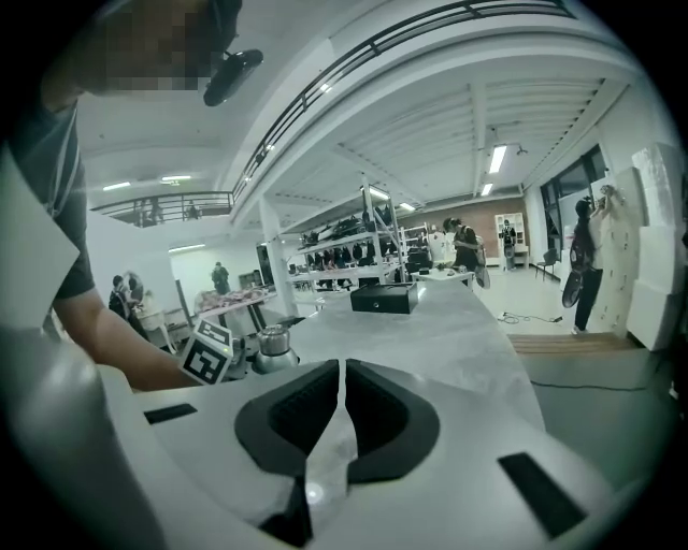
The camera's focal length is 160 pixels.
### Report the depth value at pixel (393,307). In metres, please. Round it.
0.57 metres

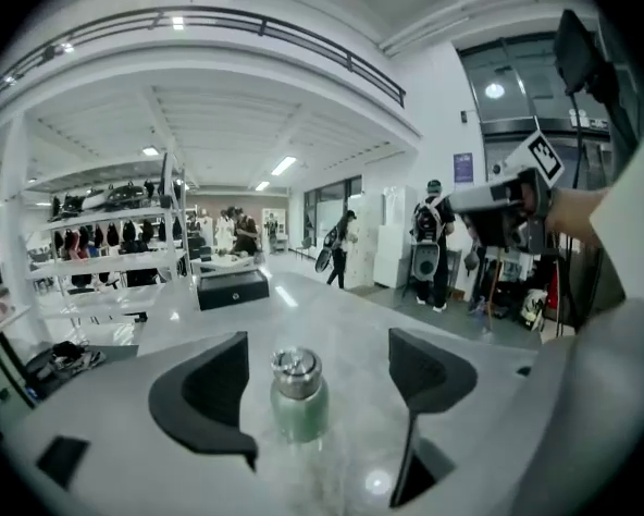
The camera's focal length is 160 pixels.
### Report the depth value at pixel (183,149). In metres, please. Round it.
2.35 metres

